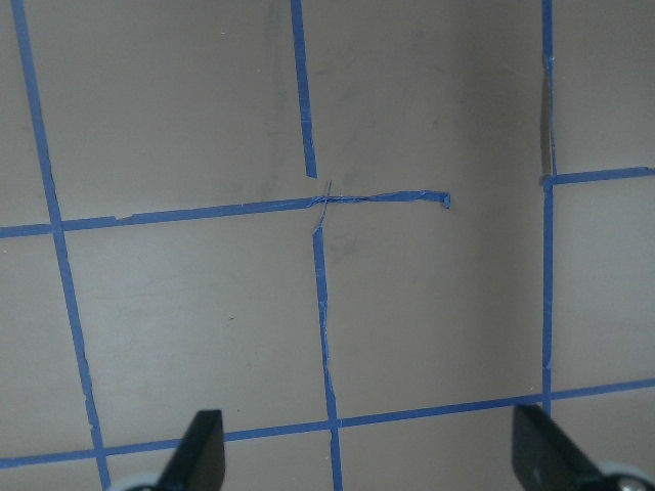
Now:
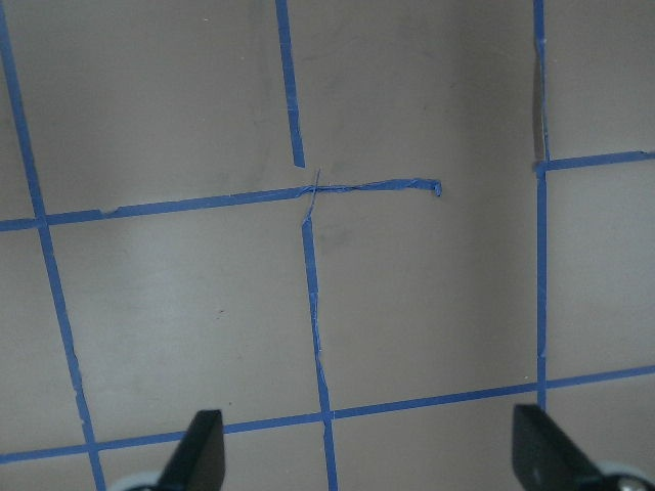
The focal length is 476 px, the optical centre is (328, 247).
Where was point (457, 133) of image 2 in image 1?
[467, 147]
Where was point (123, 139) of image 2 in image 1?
[139, 148]
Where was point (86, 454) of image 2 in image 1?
[94, 459]
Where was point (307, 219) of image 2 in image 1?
[318, 229]
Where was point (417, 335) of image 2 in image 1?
[424, 344]
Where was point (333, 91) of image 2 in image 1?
[345, 104]
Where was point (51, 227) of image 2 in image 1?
[66, 233]
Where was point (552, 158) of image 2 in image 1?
[559, 172]
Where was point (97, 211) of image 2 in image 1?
[112, 218]
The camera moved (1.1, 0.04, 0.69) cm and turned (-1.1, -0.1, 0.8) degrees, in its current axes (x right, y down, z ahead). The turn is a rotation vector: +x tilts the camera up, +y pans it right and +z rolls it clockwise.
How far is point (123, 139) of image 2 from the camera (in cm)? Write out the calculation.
Match in image 1: (139, 148)
Lens distortion: small
With the camera's turn undone = (139, 148) rotated by (1.1, 0.1, -0.8) degrees = (138, 141)
Disparity in x = 138 - 123 = 15 px
Pixels from centre = 138 - 328 = -190 px
Depth = (focal length * move right - pixels from centre * move ahead) / disparity = (476 * 1.1 - (-190) * 0.69) / 15 = (523.6 - (-131.1)) / 15 = 654.7 / 15 = 43.6 cm
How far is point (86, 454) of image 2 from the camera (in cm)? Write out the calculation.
Match in image 1: (94, 459)
Lens distortion: small
With the camera's turn undone = (94, 459) rotated by (1.1, 0.1, -0.8) degrees = (100, 451)
Disparity in x = 100 - 86 = 14 px
Pixels from centre = 100 - 328 = -228 px
Depth = (focal length * move right - pixels from centre * move ahead) / disparity = (476 * 1.1 - (-228) * 0.69) / 14 = (523.6 - (-157.32)) / 14 = 680.92 / 14 = 48.6 cm
